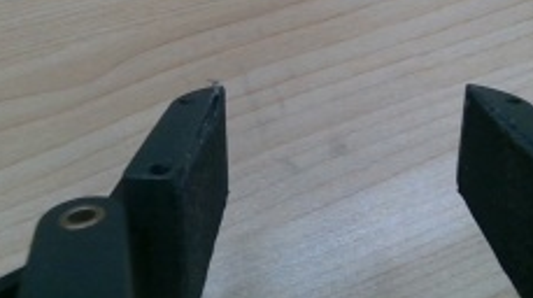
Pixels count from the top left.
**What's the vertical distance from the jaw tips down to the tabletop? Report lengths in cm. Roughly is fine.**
5cm

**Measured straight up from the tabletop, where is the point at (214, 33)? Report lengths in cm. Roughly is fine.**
0cm

